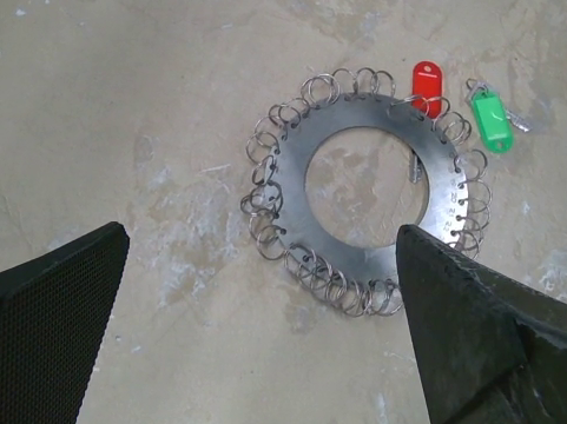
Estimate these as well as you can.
Query: If you were moving the green key near (488, 108) instead, would you move it right or left, as the camera sees it, to put it dead centre? Answer in JSON.
Result: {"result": "left"}
Query: Suppose the red key near (428, 75) gets nudged to the left in the picture; would it end up more centred? Answer in JSON.
Result: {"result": "yes"}
Query: To move the red key near (428, 75) closer to the middle of the picture, which way would it have to go, left or right? Answer in JSON.
Result: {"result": "left"}
